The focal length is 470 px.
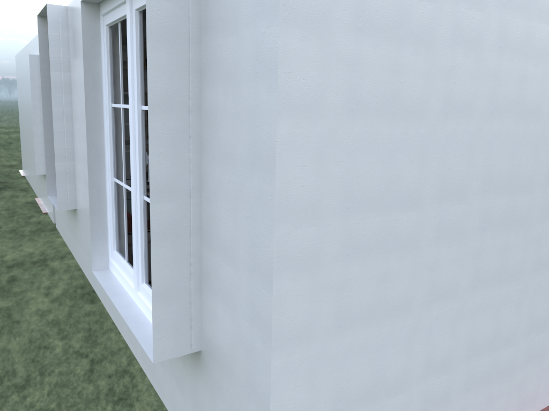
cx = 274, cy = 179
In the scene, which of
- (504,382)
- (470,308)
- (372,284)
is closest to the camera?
(372,284)

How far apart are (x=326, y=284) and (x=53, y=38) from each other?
15.3 ft

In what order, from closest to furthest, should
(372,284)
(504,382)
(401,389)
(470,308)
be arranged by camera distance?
(372,284) → (401,389) → (470,308) → (504,382)

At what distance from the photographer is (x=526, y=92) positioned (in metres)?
2.55

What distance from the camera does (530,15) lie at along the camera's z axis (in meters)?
2.46

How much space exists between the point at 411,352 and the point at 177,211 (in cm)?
136

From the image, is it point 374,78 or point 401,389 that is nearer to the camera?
point 374,78

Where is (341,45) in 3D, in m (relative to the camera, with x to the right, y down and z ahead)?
(0.26, -0.52, 1.85)

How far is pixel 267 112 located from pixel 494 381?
222cm

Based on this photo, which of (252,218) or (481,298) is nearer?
(252,218)

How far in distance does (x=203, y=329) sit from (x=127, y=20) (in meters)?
1.84

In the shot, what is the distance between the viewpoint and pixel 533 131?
264cm

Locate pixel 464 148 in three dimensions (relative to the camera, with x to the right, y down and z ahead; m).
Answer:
(0.94, -0.15, 2.34)

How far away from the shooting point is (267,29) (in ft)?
5.76

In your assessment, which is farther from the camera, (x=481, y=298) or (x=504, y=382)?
(x=504, y=382)

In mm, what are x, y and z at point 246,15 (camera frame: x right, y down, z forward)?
(-112, -649, 1884)

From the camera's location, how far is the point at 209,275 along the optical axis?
238 cm

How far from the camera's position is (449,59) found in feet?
7.18

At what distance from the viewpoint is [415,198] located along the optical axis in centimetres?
221

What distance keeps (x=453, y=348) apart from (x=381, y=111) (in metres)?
1.40

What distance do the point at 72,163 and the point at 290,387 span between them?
4.44 meters

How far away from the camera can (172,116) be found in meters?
2.26

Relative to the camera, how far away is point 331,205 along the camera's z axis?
76.5 inches
